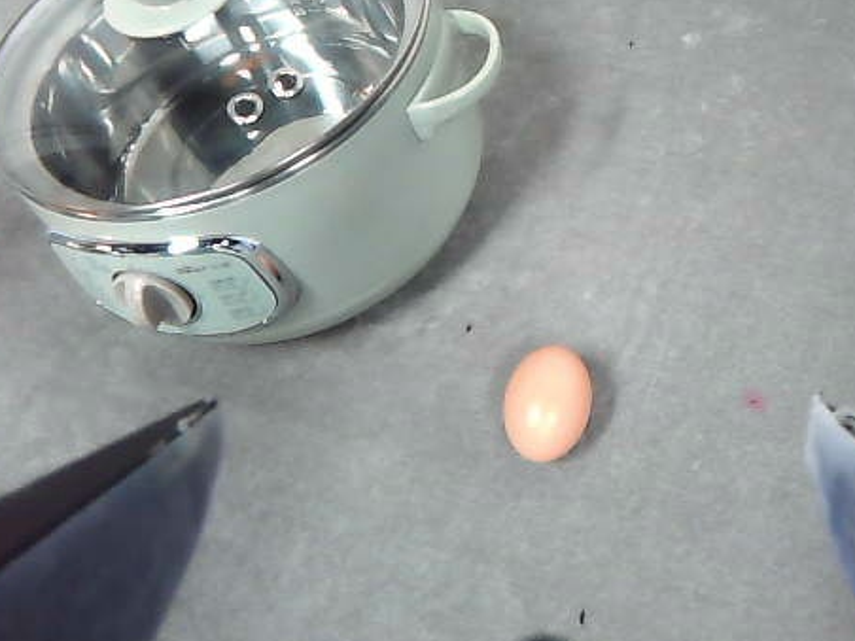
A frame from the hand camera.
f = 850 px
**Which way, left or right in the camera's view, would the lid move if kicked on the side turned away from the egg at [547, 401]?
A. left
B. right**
B

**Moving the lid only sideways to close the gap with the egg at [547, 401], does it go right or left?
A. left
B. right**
B

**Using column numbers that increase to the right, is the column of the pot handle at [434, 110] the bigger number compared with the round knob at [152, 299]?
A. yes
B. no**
A

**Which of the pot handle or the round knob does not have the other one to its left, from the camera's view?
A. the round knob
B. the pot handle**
A

